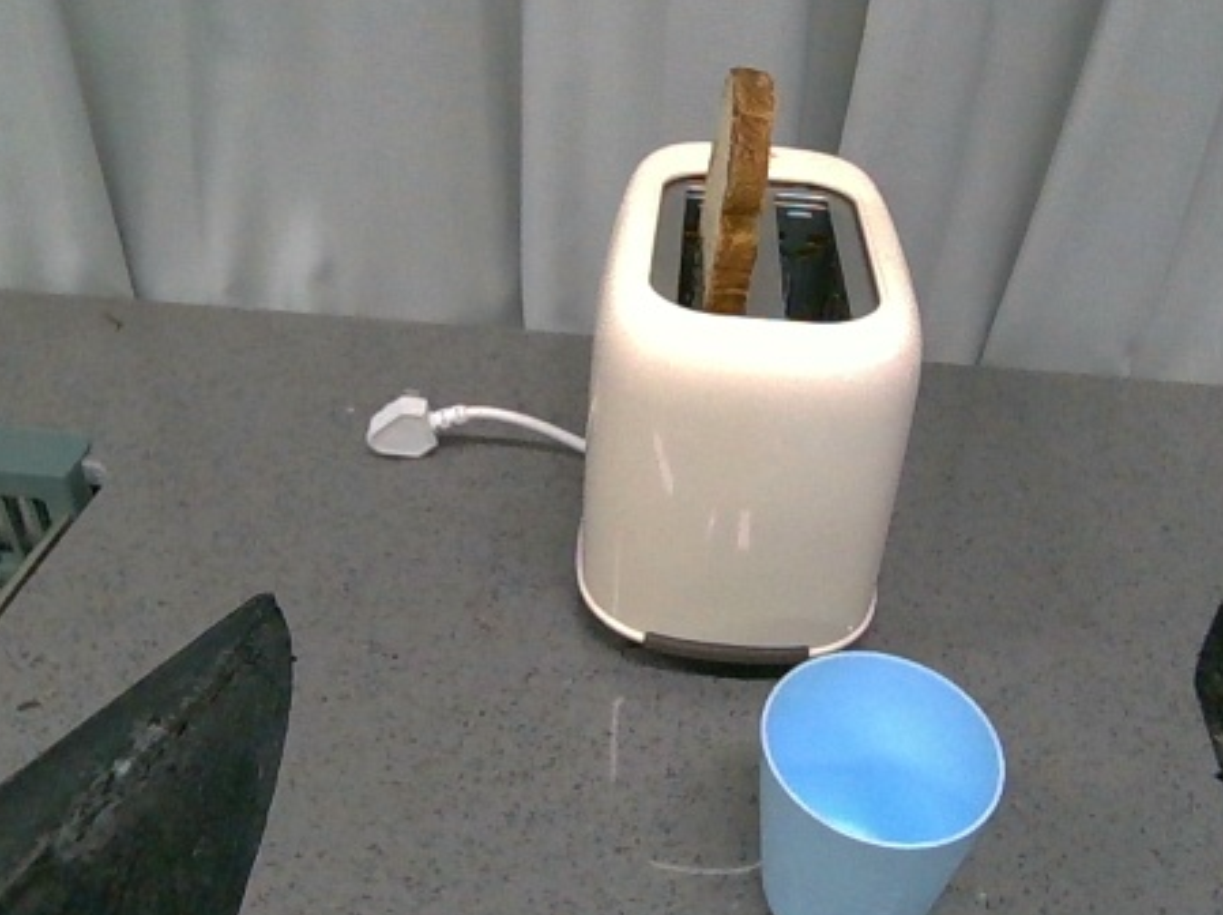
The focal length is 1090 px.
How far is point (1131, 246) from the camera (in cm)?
66.1
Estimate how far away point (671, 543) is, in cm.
44.1
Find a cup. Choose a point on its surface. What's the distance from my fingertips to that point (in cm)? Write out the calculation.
Where the fingertips would meet: at (746, 635), depth ≈ 10.2 cm
Cup: at (883, 763), depth ≈ 38.9 cm
Ahead = object depth - fingertip depth = 38.9 - 10.2 = 28.7 cm
Right of the fingertips ≈ 7.8 cm
Down from the fingertips ≈ 9.8 cm
Distance = sqrt(ahead^2 + right^2 + down^2) = sqrt(28.7^2 + 7.8^2 + 9.8^2) = 31.3 cm
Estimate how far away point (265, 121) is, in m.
0.679
